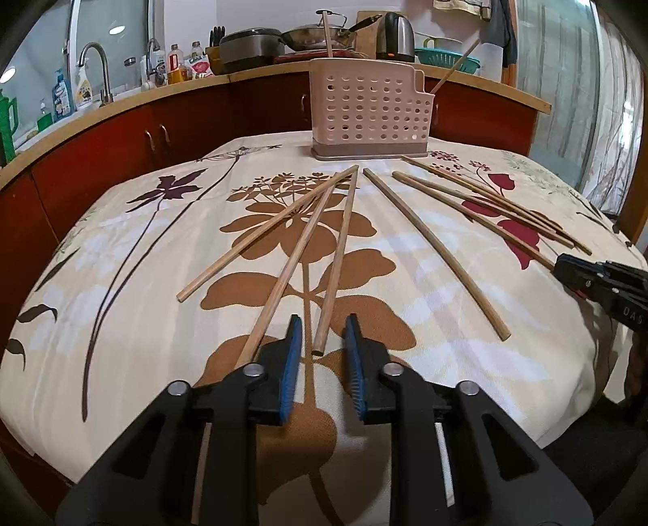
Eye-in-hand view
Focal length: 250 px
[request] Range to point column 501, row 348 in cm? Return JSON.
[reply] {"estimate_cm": 11.1}
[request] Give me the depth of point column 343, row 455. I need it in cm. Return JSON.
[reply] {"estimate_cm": 8.0}
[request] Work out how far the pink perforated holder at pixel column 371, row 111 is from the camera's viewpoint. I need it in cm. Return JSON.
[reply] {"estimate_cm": 28.7}
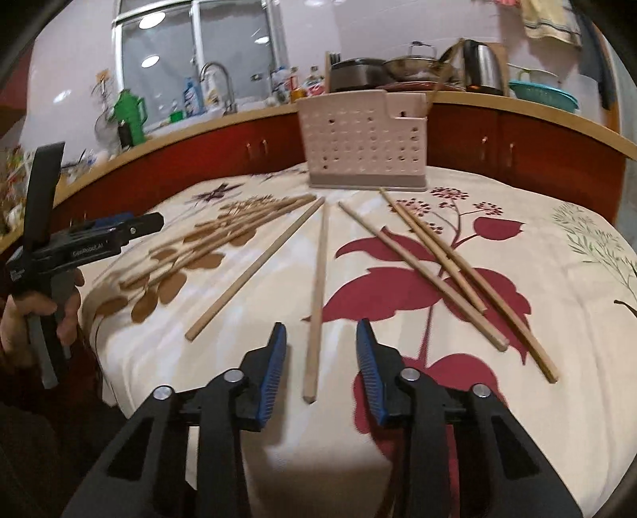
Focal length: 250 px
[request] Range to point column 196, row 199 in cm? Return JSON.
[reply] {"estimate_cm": 45.6}
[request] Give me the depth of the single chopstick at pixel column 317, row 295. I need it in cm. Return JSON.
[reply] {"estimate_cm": 16.9}
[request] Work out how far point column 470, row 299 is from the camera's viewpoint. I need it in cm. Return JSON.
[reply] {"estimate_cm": 14.0}
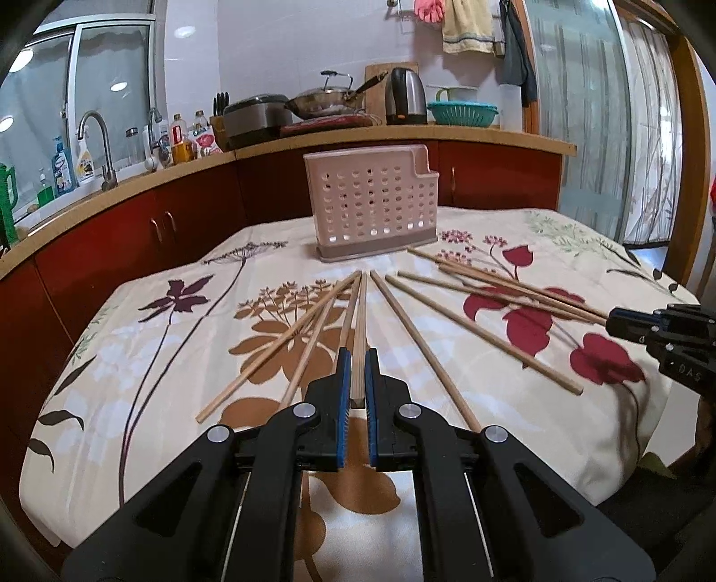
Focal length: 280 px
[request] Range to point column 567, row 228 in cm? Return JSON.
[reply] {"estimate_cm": 44.9}
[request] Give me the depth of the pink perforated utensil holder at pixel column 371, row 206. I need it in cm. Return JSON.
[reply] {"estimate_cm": 35.1}
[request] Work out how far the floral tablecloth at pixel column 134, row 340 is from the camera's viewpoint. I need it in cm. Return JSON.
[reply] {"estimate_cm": 25.3}
